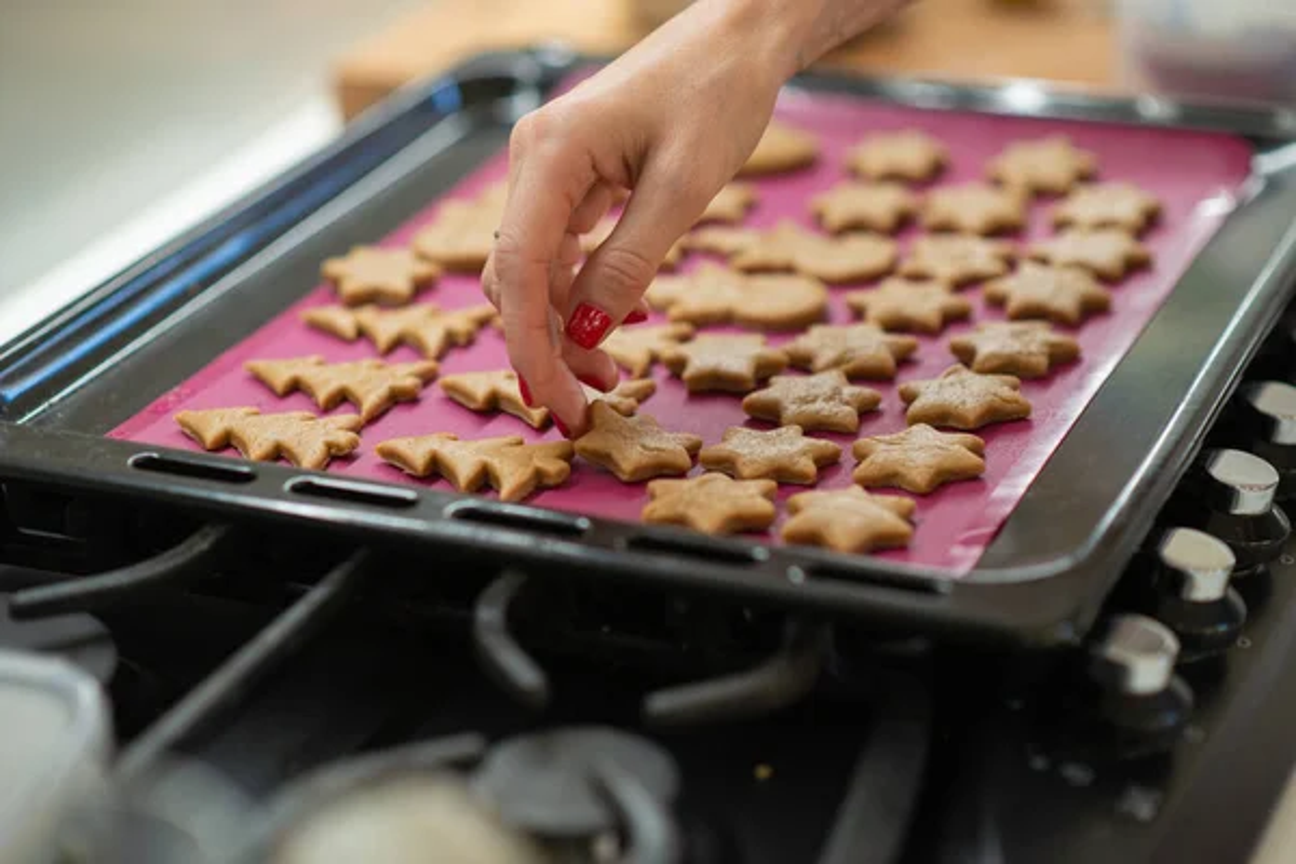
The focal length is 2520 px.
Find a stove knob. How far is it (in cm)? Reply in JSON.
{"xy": [1139, 685], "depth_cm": 68.8}
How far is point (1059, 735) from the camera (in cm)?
69.8
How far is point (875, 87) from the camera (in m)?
1.09
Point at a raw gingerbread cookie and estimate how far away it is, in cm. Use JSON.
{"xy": [800, 251], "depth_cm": 96.2}
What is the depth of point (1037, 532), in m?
0.73
